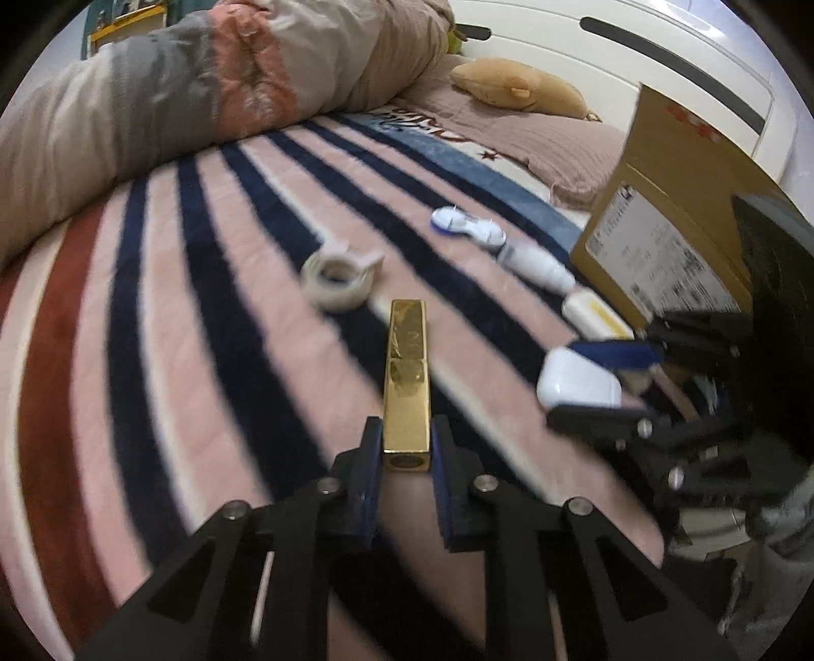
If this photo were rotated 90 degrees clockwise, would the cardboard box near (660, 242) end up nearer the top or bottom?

bottom

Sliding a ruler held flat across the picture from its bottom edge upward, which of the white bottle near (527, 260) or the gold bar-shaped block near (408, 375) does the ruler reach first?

the gold bar-shaped block

